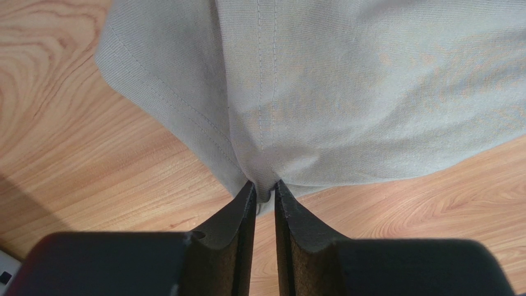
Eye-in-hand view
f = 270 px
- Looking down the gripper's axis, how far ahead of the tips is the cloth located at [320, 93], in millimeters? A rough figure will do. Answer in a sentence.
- It's 35 mm.
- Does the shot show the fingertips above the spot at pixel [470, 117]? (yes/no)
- No.
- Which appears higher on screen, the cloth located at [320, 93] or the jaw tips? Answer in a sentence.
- In the shot, the cloth located at [320, 93] appears higher than the jaw tips.
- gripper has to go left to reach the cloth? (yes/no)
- no
